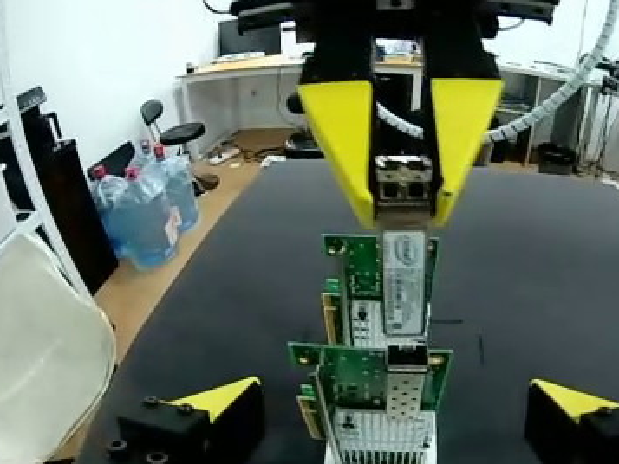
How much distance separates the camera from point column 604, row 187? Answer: About 51.6 centimeters
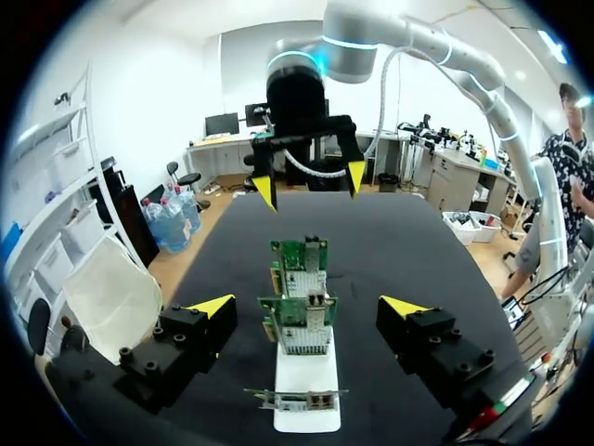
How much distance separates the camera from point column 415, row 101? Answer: About 210.0 centimeters
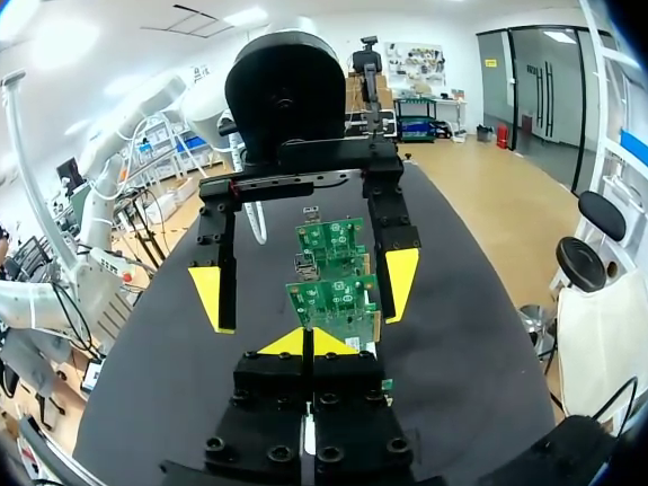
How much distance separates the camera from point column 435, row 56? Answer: About 279.7 centimeters
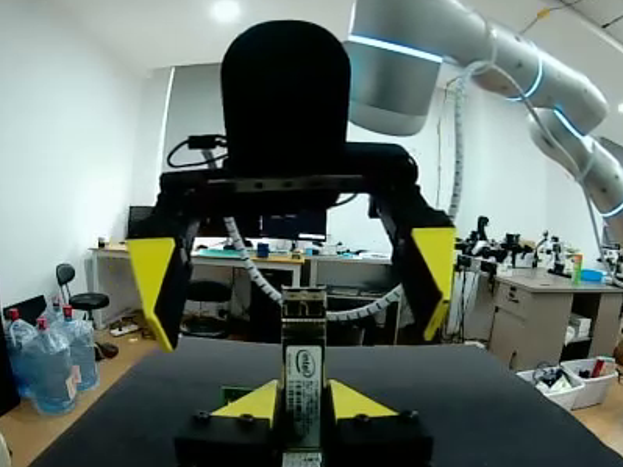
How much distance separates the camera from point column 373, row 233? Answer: About 296.4 centimeters
